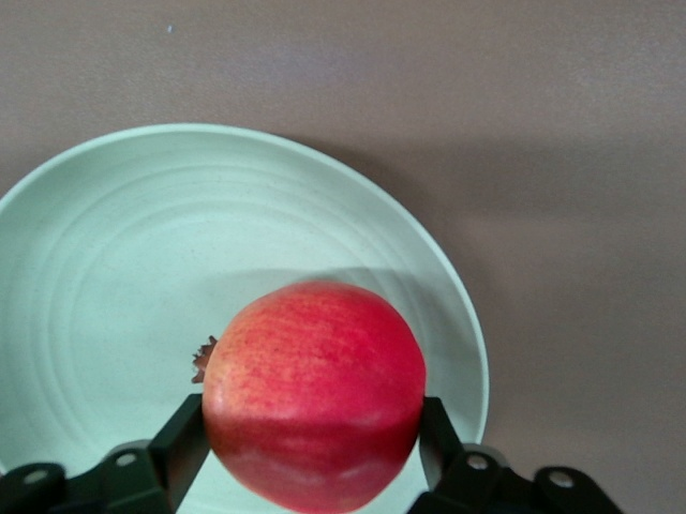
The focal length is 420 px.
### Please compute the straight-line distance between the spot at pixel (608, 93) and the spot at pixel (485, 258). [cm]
7.8 cm

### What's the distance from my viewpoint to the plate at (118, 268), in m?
0.179 m

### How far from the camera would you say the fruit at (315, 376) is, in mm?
122 mm

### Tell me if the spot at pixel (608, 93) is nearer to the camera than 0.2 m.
yes

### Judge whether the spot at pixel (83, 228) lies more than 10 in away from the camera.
no

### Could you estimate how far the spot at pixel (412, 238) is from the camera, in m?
0.160 m

